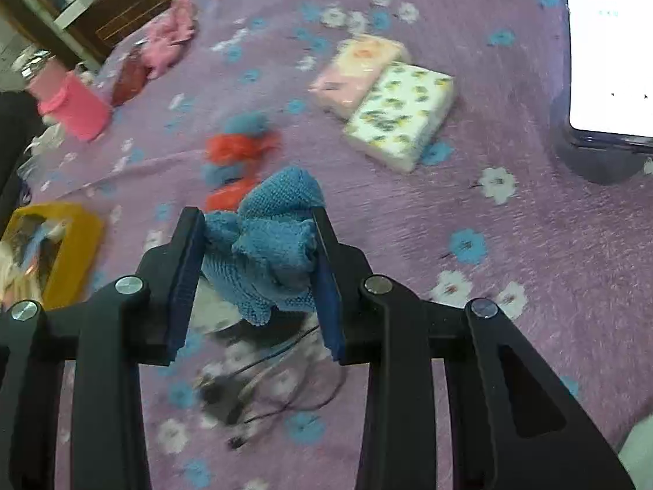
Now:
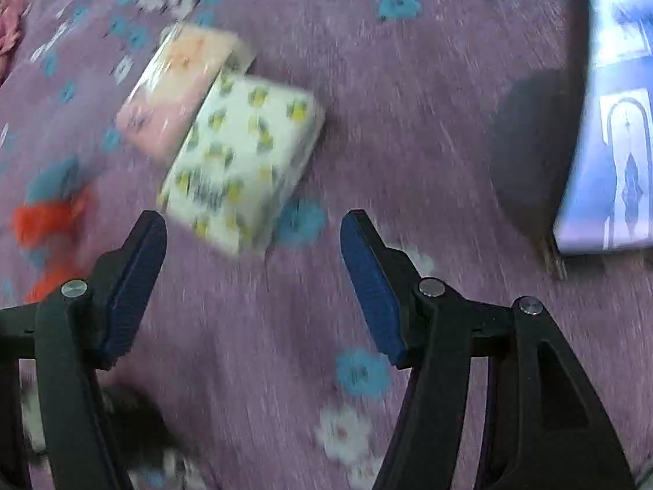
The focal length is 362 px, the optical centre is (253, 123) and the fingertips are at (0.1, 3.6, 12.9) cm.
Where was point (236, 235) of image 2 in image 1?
[402, 145]
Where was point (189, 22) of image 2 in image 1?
[367, 35]
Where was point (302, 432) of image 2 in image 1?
[425, 284]
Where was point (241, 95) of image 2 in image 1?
[407, 72]
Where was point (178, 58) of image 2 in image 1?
[363, 52]
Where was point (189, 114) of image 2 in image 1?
[369, 84]
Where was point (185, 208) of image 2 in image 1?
[366, 132]
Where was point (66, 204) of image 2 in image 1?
[256, 140]
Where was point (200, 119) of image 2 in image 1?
[378, 85]
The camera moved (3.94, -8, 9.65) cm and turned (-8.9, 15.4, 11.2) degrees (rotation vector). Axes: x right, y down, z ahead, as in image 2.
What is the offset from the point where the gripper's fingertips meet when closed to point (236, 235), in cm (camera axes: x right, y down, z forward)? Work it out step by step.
Match in image 1: (402, 145)
Lens distortion: small
Without the rotation = (402, 145) rotated by (8.9, -15.4, -11.2) degrees = (294, 71)
Parallax in y = 71 − 235 = -164 px
Pixels from centre = 71 − 123 = -52 px
Depth = (focal length × move down − pixels from centre × move ahead) / parallax = (362 × (-8) − (-52) × 9.65) / (-164) = (-2896 − (-501.8)) / (-164) = -2394.2 / (-164) = 14.6 cm
Right of the camera ≈ -0.7 cm
Down from the camera ≈ 4.7 cm
From the fingertips = (right, down, depth) − fingertips = (-0.7, 4.7, 14.6) − (0.1, 3.6, 12.9) = (-0.8, 1.1, 1.7) cm
Is that point where the fingertips would close? maybe
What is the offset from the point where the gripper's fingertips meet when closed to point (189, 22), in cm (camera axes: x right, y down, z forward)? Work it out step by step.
Match in image 1: (367, 35)
Lens distortion: too large to triangulate
Depth ≈ 24.7 cm
Right of the camera ≈ -4.5 cm
Down from the camera ≈ -7.2 cm
From the fingertips = (right, down, depth) − fingertips = (-4.5, -7.2, 24.7) − (0.1, 3.6, 12.9) = (-4.6, -10.8, 11.8) cm
Is that point where the fingertips would close? no
